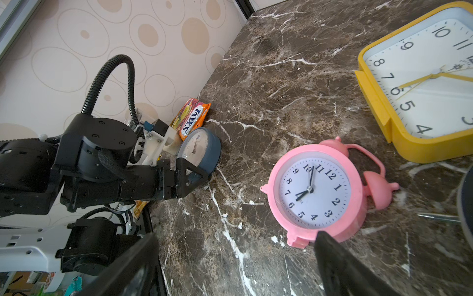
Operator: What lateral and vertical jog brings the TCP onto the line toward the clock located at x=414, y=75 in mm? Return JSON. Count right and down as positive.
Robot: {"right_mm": 196, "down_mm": -72}
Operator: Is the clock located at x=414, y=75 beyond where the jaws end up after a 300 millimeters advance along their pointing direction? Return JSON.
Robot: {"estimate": false}
